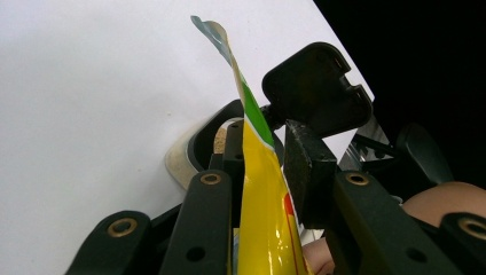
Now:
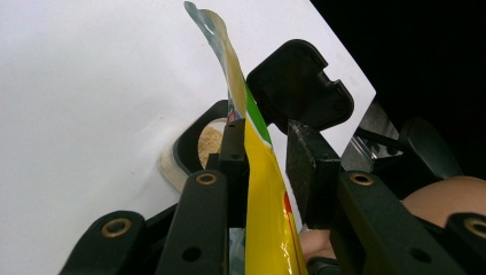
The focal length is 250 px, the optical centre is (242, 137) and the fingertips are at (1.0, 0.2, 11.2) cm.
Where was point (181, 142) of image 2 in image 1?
[198, 141]
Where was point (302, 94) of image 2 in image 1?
[319, 97]
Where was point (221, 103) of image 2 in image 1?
[236, 103]
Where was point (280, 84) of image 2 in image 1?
[297, 86]
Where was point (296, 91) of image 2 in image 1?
[314, 93]
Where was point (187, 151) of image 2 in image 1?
[204, 150]
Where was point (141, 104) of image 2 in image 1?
[149, 100]
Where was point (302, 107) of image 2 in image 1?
[314, 109]
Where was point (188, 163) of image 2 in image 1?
[204, 162]
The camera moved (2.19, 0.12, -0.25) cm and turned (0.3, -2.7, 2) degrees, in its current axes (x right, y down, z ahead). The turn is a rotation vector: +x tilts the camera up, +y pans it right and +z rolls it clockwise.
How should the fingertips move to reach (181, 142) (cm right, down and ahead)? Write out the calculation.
In image 1: (198, 141)
Lens distortion: small
Corrected for the turn = (198, 141) rotated by (-0.3, 2.7, -2) degrees = (210, 144)
Parallax in x = 210 - 181 = 29 px
Pixels from centre = 210 - 242 = -32 px
Depth = (focal length × move right - pixels from centre × move ahead) / parallax = (250 × 2.19 - (-32) × (-0.25)) / 29 = (547.5 - 8) / 29 = 539.5 / 29 = 18.6 cm
Right of the camera = (x - centre x) × depth / focal length = (181 - 242) × 18.6 / 250 = -4.5 cm
Down from the camera = (y - centre y) × depth / focal length = (142 - 137) × 18.6 / 250 = 0.4 cm
From the fingertips = (right, down, depth) - fingertips = (-4.5, 0.4, 18.6) - (1.0, 0.2, 11.2) = (-5.5, 0.2, 7.4) cm
Is that point where the fingertips would close? no
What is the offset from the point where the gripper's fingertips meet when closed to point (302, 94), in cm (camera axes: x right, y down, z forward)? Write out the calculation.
In image 1: (319, 97)
Lens distortion: small
Corrected for the turn = (319, 97) rotated by (-0.3, 2.7, -2) degrees = (331, 95)
Parallax in x = 331 - 302 = 29 px
Pixels from centre = 331 - 242 = 89 px
Depth = (focal length × move right - pixels from centre × move ahead) / parallax = (250 × 2.19 - 89 × (-0.25)) / 29 = (547.5 - (-22.25)) / 29 = 569.75 / 29 = 19.6 cm
Right of the camera = (x - centre x) × depth / focal length = (302 - 242) × 19.6 / 250 = 4.7 cm
Down from the camera = (y - centre y) × depth / focal length = (94 - 137) × 19.6 / 250 = -3.4 cm
From the fingertips = (right, down, depth) - fingertips = (4.7, -3.4, 19.6) - (1.0, 0.2, 11.2) = (3.7, -3.6, 8.4) cm
Is that point where the fingertips would close? no
